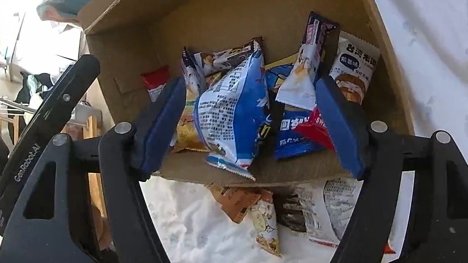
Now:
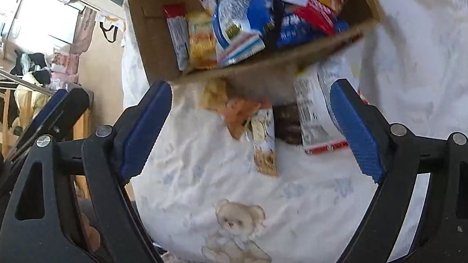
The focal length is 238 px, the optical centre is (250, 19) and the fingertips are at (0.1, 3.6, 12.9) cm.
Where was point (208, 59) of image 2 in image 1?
[198, 142]
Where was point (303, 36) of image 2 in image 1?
[308, 147]
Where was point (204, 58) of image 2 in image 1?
[193, 141]
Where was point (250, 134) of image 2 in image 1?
[251, 221]
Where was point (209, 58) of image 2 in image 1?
[198, 141]
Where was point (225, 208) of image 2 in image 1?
out of view
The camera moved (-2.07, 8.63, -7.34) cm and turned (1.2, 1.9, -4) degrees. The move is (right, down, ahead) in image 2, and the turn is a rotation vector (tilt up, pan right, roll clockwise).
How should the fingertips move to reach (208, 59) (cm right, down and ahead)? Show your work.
In image 1: (198, 142)
Lens distortion: too large to triangulate
Depth by eye ≈ 30.4 cm
Right of the camera ≈ -5.5 cm
Down from the camera ≈ 5.2 cm
From the fingertips = (right, down, depth) - fingertips = (-5.5, 5.2, 30.4) - (0.1, 3.6, 12.9) = (-5.6, 1.6, 17.5) cm
Would the fingertips close on that exact spot? no
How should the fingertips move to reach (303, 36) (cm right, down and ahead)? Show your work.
In image 1: (308, 147)
Lens distortion: too large to triangulate
Depth by eye ≈ 23.1 cm
Right of the camera ≈ 5.3 cm
Down from the camera ≈ 1.7 cm
From the fingertips = (right, down, depth) - fingertips = (5.3, 1.7, 23.1) - (0.1, 3.6, 12.9) = (5.2, -1.9, 10.2) cm
Would the fingertips close on that exact spot? no
